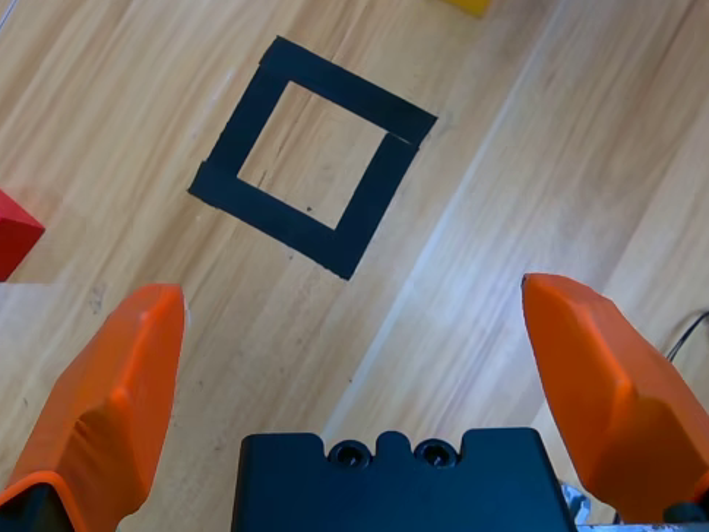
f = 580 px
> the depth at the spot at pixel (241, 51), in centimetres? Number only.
32.3
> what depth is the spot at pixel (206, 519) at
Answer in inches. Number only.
11.9
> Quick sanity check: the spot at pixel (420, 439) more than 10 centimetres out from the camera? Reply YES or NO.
YES
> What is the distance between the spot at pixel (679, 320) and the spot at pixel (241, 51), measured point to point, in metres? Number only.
0.276
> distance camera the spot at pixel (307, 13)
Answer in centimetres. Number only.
32.4
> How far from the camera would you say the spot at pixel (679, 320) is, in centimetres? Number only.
30.4
